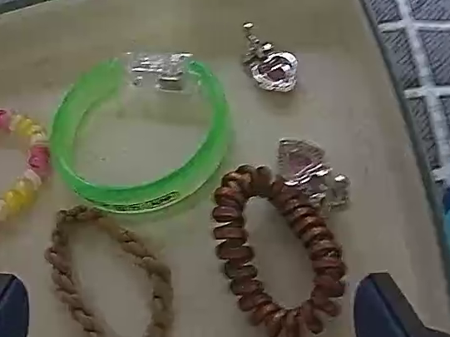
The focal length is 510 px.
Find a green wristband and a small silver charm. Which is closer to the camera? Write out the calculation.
Green wristband: at (172, 71), depth ≈ 21.4 cm
Small silver charm: at (302, 161), depth ≈ 18.5 cm
Compare the depths: 18.5 < 21.4
Closer: small silver charm
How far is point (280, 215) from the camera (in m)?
0.18
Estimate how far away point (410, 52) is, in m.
0.21
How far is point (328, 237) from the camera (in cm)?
15.9
